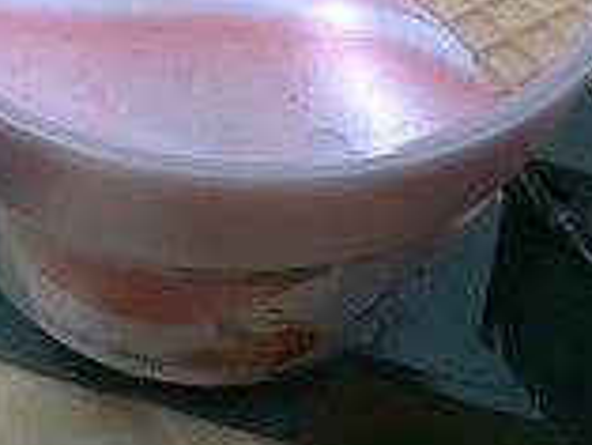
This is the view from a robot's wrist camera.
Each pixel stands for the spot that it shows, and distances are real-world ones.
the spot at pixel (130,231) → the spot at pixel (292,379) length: 8.6 cm.
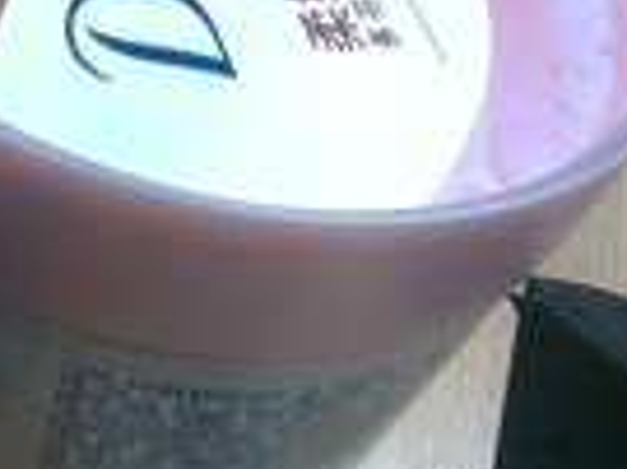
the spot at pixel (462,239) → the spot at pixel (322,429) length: 3.4 cm.
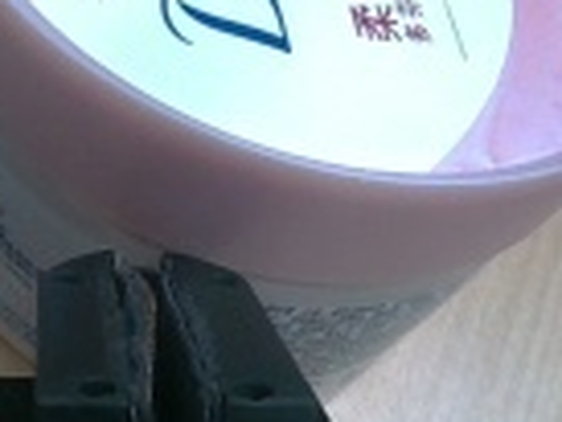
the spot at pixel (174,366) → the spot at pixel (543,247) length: 12.4 cm.
